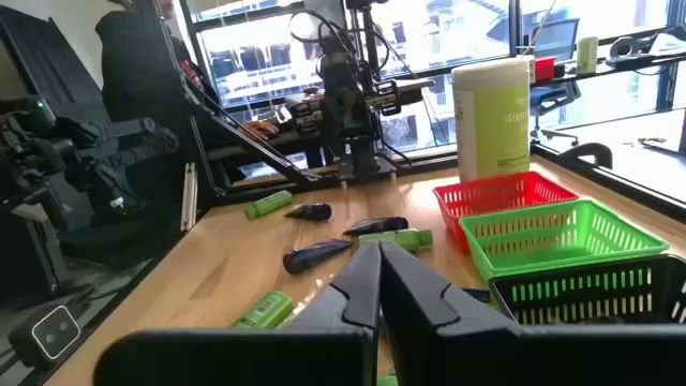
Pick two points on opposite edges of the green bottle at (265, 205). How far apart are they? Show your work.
Real span ≈ 9.9 cm
Opposite edges: (246, 214), (292, 194)
Apparent span = sqrt((292 - 246)^2 + (214 - 194)^2) = 50 px
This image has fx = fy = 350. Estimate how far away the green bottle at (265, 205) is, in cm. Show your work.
Depth = focal length * real span / apparent span = 350 * 9.9 / 50 = 69.3 cm
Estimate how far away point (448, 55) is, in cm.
344.0
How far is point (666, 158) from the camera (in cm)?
254.9
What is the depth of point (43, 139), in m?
0.598
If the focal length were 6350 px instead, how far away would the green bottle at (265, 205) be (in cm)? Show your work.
Depth = focal length * real span / apparent span = 6350 * 9.9 / 50 = 1257.3 cm
